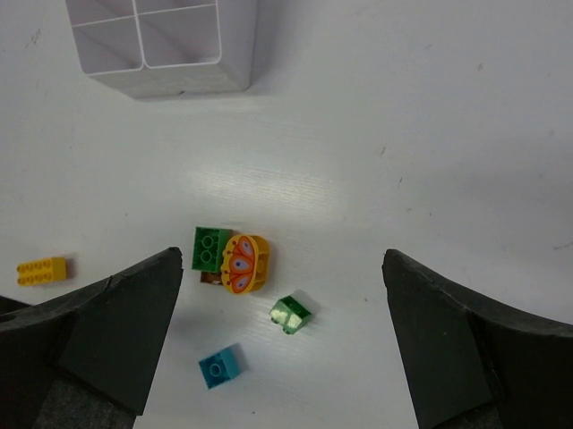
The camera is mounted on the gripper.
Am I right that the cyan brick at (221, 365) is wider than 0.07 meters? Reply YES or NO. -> NO
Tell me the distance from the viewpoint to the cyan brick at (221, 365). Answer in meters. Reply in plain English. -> Estimated at 0.376 meters.
